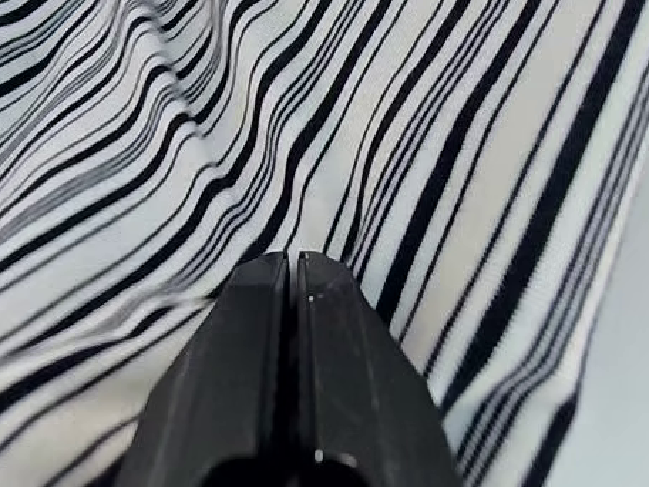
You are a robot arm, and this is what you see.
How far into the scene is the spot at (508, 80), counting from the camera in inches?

4.3

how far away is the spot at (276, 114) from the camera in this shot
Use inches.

4.9

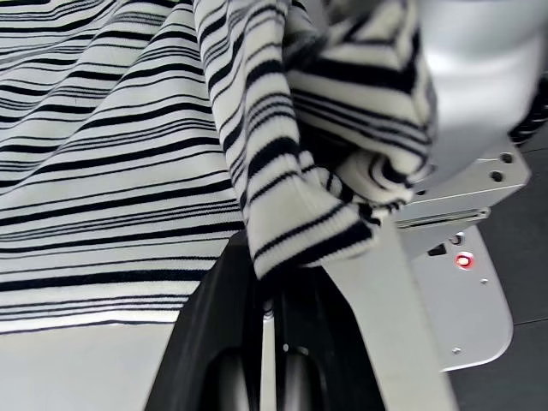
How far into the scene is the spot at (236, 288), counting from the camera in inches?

2.4

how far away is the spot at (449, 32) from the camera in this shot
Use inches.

4.1

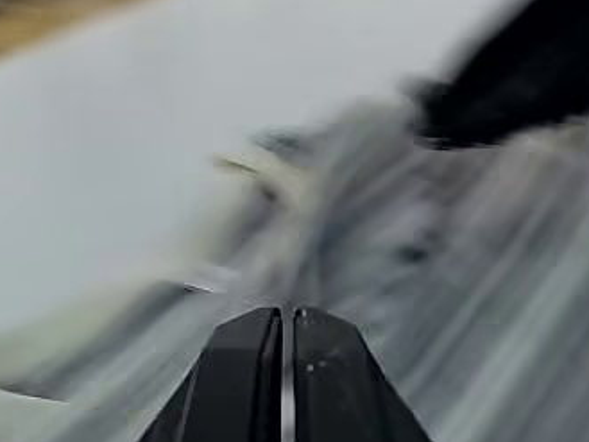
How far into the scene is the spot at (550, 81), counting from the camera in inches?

5.5

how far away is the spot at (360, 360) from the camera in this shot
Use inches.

2.9

